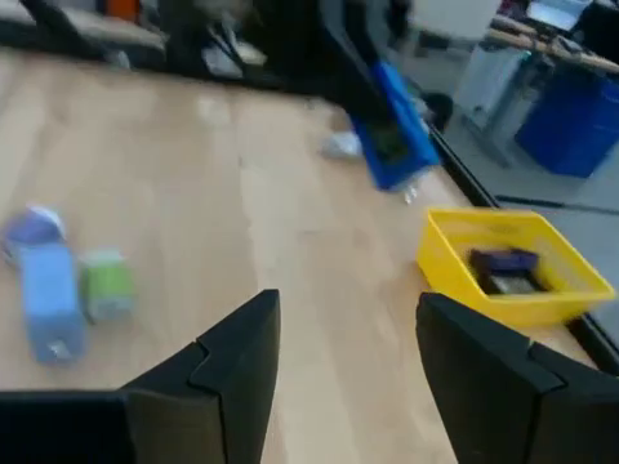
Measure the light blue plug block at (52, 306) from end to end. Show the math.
Real size ≈ 7.4 cm
Opposite edges: (45, 245), (60, 363)
Size in pixels = sqrt((60 - 45)^2 + (363 - 245)^2) = 119 px
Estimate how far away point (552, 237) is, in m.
0.425
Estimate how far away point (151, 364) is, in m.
0.272
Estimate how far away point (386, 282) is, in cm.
39.1
